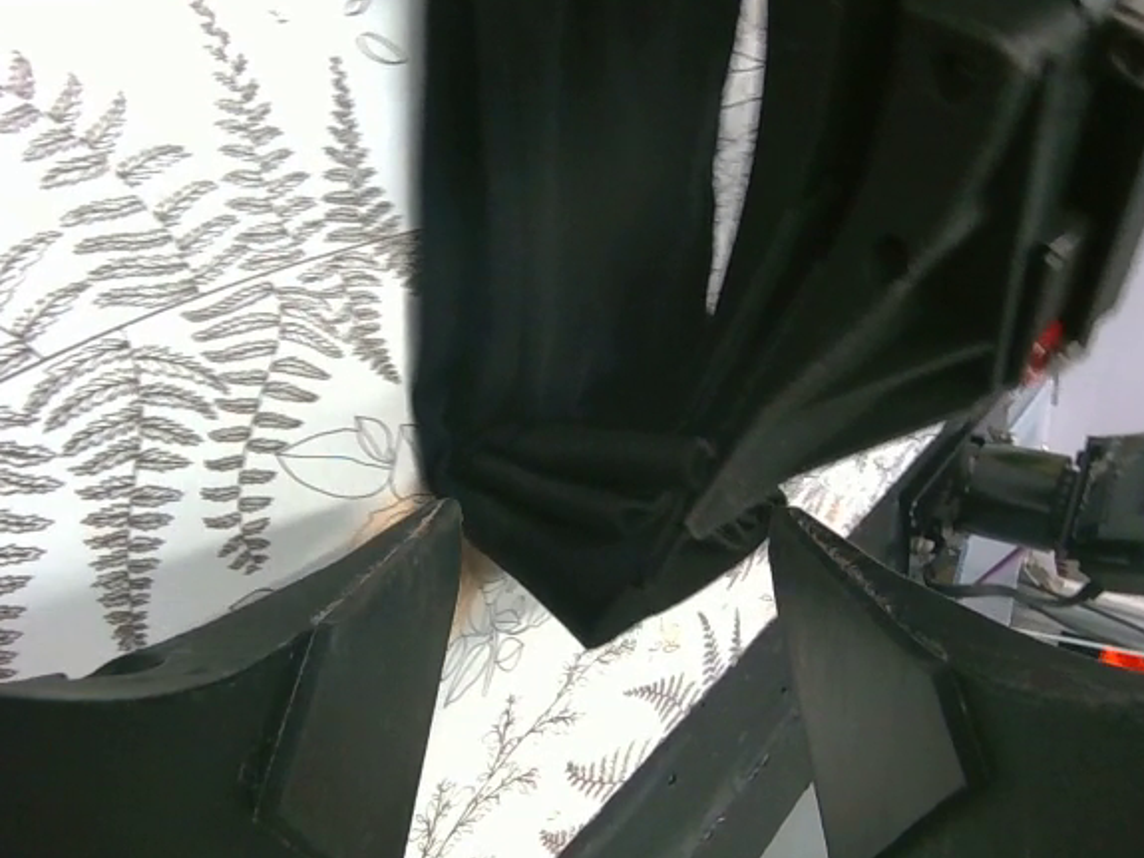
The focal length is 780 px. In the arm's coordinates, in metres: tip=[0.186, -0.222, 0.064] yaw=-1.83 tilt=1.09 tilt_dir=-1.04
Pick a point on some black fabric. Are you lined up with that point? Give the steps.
Black fabric: pixel (577, 56)
Going straight down, the gripper lands at: (568, 510)
Gap right in the image ≈ 0.029 m
Gap up in the image ≈ 0.094 m
Image right, in the arm's axes = (cos(yaw), sin(yaw)) = (cos(-1.83), sin(-1.83)) = (-0.256, -0.967)
Image up, in the arm's axes = (-sin(yaw), cos(yaw)) = (0.967, -0.256)
Move = gap right × image right + gap up × image up = 0.029 × (-0.256, -0.967) + 0.094 × (0.967, -0.256) = (0.083, -0.052) m
Goal = tip + move = (0.186, -0.222) + (0.083, -0.052) = (0.269, -0.274) m
Length of the move = √(0.083² + (-0.052)²) = 0.098 m
Lined up (within 0.02 m)? 0.098 ≥ 0.02, so no
